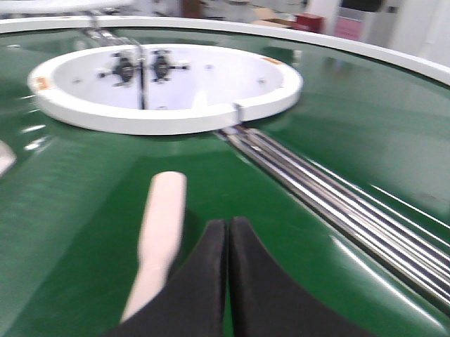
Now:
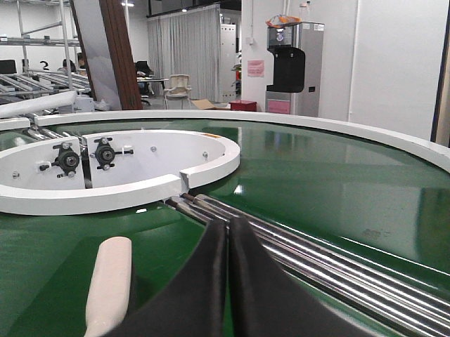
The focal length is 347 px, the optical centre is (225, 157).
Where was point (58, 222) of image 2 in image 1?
[116, 139]
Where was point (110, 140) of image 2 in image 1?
[167, 52]
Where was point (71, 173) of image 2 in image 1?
[128, 83]
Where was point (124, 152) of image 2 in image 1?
[180, 67]
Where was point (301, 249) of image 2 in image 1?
[348, 204]
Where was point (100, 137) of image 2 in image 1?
[157, 49]
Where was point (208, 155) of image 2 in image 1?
[265, 83]
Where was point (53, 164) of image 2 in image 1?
[112, 72]
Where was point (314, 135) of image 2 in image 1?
[384, 71]
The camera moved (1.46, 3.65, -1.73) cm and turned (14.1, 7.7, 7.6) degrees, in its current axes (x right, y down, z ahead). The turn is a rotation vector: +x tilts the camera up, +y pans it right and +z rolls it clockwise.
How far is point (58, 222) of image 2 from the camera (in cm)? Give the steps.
Match in image 1: (116, 139)
Lens distortion: small
With the camera's turn undone = (116, 139) rotated by (-14.1, -7.7, -7.6) degrees = (63, 246)
Disparity in y = 246 - 222 = 24 px
Pixels from centre = 246 - 157 = 89 px
Depth = (focal length * move down - pixels from centre * move ahead) / disparity = (347 * 3.65 - 89 * (-1.73)) / 24 = (1266.55 - (-153.97)) / 24 = 1420.52 / 24 = 59.2 cm
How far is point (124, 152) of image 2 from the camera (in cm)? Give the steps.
Match in image 1: (180, 67)
Lens distortion: small
With the camera's turn undone = (180, 67) rotated by (-14.1, -7.7, -7.6) degrees = (128, 163)
Disparity in y = 163 - 152 = 11 px
Pixels from centre = 163 - 157 = 6 px
Depth = (focal length * move down - pixels from centre * move ahead) / disparity = (347 * 3.65 - 6 * (-1.73)) / 11 = (1266.55 - (-10.38)) / 11 = 1276.93 / 11 = 116.1 cm
